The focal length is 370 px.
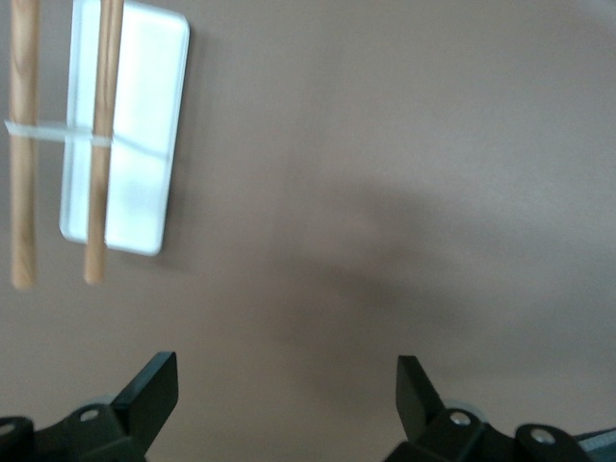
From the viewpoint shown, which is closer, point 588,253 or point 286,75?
point 286,75

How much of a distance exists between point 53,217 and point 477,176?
0.46m

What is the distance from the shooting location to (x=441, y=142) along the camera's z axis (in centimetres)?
39.8

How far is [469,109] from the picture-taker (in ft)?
1.28

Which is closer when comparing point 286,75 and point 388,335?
point 286,75

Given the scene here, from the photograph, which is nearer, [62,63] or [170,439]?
[62,63]

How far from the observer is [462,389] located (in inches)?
18.72

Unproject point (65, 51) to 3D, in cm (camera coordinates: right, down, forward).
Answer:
(-23.9, -17.9, 36.1)

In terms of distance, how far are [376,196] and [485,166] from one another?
0.12m

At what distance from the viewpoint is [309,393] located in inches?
18.47

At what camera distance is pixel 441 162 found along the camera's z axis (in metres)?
0.40

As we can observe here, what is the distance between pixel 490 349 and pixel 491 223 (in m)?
0.16

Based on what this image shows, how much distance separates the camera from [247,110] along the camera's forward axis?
381 mm

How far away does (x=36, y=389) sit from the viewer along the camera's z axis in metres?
0.45

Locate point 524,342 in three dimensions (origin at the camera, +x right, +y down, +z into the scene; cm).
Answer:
(26.5, 13.3, 46.0)

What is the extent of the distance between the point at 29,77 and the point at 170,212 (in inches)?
6.97

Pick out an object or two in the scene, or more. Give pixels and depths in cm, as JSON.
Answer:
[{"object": "rack", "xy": [144, 124], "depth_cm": 37.4}]

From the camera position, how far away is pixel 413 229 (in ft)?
1.38
